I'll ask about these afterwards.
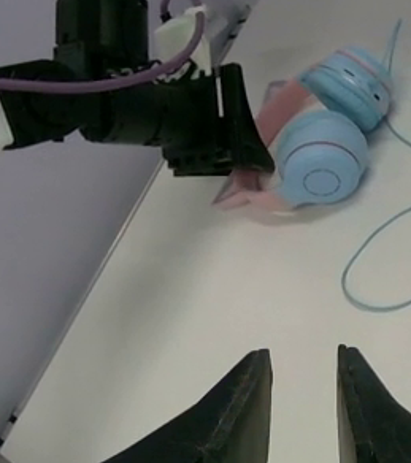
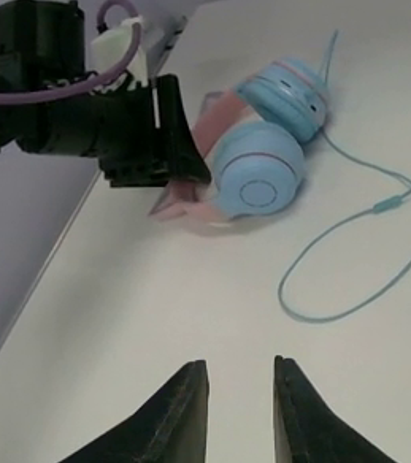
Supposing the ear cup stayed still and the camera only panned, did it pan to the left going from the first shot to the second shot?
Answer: no
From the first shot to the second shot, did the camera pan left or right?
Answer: right
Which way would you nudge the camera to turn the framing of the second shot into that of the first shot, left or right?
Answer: left
